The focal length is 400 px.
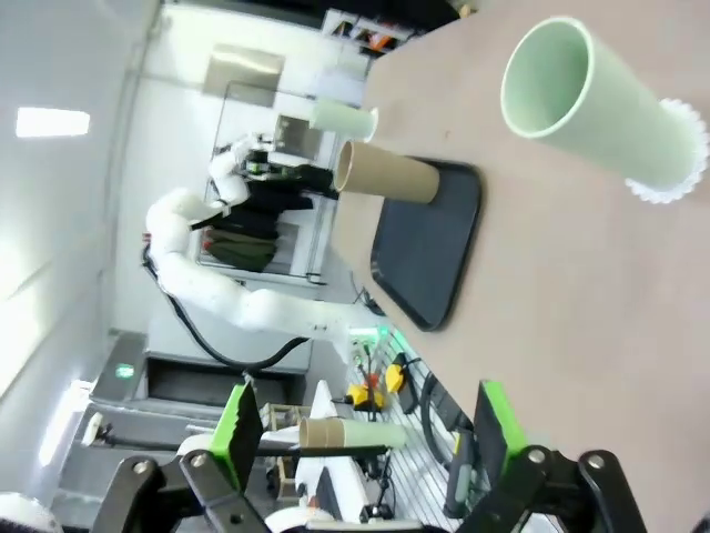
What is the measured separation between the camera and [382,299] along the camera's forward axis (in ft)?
2.660

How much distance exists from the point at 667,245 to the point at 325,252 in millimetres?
4335

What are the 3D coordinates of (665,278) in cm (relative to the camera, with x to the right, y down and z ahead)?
(25.0, 0.1, 26.4)

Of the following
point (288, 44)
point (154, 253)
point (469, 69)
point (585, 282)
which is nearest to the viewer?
point (585, 282)

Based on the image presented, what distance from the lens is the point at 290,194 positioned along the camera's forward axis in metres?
3.989

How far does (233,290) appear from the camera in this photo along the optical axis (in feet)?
3.393

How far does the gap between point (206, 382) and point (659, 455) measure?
18.365 feet

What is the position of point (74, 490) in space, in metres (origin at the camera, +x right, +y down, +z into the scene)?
(-2.349, 1.756, 2.376)

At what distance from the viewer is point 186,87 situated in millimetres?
3638

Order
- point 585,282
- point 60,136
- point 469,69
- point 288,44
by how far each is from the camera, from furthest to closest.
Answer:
point 288,44
point 60,136
point 469,69
point 585,282

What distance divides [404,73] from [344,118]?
7.91 inches

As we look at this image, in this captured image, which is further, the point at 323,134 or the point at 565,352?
the point at 323,134

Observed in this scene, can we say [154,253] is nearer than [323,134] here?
Yes

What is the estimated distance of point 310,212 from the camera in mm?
4360

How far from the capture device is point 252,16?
3591 mm

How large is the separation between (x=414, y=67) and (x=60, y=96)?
2624 millimetres

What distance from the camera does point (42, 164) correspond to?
2043 millimetres

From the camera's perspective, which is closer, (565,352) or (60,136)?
(565,352)

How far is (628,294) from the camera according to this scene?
0.299m

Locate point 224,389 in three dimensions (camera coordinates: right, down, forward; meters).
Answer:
(-1.865, 1.545, 5.181)

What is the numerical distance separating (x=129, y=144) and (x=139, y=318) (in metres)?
1.957

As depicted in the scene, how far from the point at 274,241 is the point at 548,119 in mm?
4023

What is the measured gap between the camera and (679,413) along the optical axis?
0.750 ft
